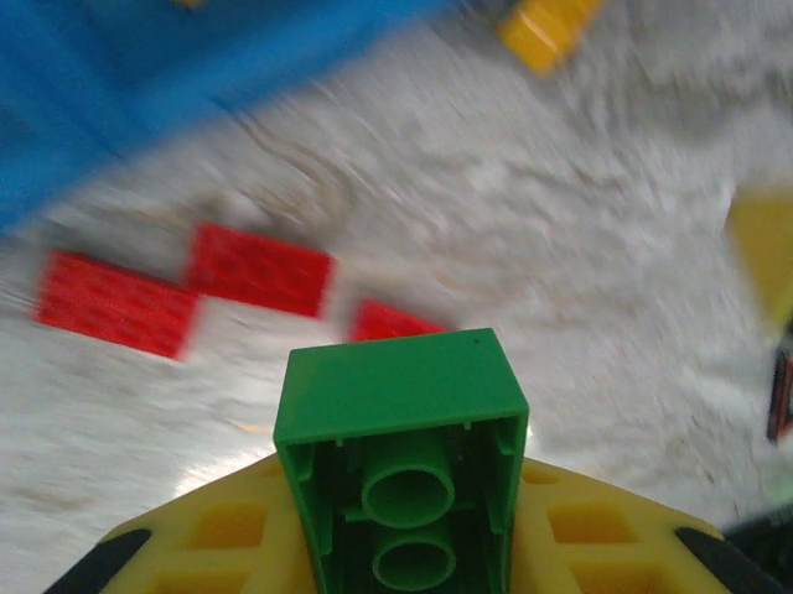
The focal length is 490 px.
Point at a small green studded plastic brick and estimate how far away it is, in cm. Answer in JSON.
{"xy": [447, 454], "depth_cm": 7.4}
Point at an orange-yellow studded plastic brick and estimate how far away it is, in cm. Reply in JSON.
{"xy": [543, 30], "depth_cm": 24.7}
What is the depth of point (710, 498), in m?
0.357
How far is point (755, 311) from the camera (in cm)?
33.9
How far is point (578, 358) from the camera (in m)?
0.305
